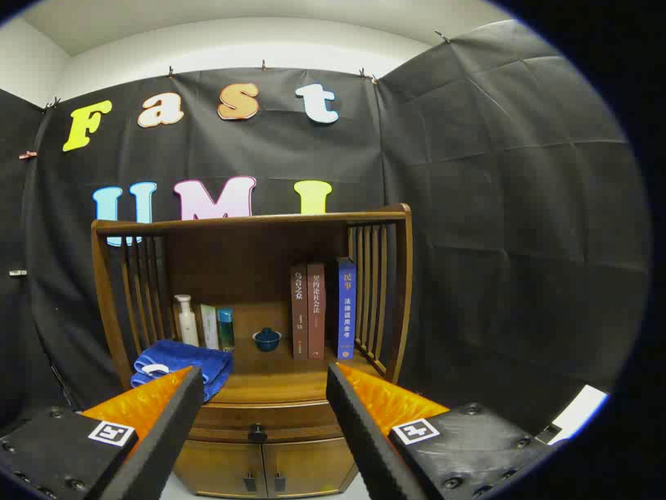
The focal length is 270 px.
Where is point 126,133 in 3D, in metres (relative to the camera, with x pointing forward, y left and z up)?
(0.864, 0.913, 0.662)

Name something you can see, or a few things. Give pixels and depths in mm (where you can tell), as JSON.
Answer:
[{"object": "cabinet", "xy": [262, 346], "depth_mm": 647}, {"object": "towel", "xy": [180, 363]}, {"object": "drawer", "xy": [265, 425], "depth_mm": 415}]

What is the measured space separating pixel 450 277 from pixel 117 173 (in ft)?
4.931

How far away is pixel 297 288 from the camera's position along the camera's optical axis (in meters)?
0.611

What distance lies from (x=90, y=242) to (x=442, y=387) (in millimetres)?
1715

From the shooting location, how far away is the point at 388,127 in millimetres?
1245

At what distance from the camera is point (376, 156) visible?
1258 mm

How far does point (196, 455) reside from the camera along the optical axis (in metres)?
0.359

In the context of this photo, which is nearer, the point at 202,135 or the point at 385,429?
the point at 385,429

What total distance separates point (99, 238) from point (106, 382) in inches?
47.92

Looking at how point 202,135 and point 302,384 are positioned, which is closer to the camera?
point 302,384

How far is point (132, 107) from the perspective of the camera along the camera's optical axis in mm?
861

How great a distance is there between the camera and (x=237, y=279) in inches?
28.88

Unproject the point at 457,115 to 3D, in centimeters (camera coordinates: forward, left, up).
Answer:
(90.5, -57.0, 63.6)

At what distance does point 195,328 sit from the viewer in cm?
61.4

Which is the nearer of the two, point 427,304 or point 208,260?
point 208,260

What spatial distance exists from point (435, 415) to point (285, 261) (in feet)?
2.345

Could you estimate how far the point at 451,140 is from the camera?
961 millimetres
